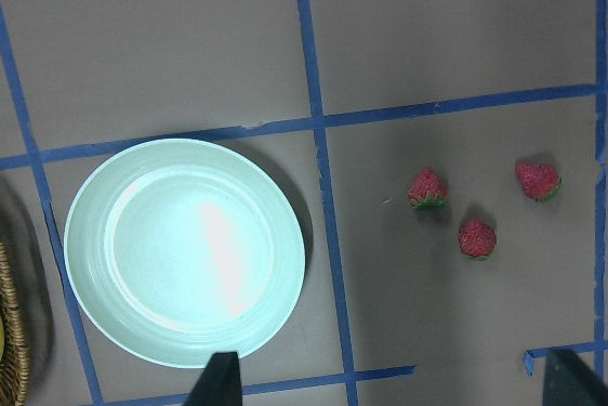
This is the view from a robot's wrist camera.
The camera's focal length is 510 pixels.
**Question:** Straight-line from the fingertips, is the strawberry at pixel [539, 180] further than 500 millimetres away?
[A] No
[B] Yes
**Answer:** A

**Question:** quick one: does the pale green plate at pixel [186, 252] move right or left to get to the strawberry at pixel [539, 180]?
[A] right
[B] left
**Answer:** A

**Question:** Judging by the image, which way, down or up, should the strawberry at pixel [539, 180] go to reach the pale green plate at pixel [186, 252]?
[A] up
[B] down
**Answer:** B

